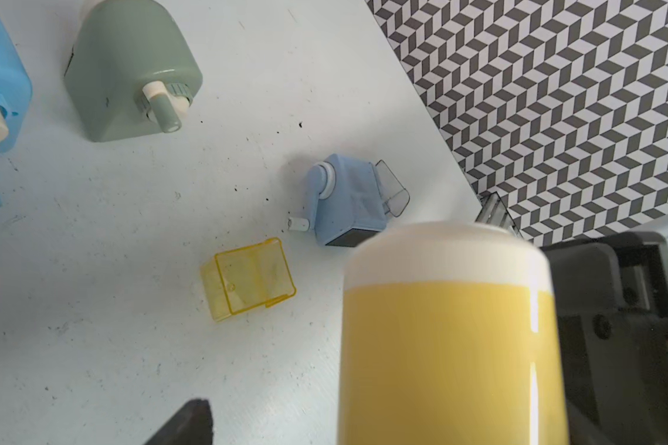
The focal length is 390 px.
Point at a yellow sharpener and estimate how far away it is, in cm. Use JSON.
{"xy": [245, 276], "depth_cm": 33.5}
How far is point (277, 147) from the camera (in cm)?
42.5
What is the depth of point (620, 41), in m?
0.60
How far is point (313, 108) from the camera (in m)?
0.50
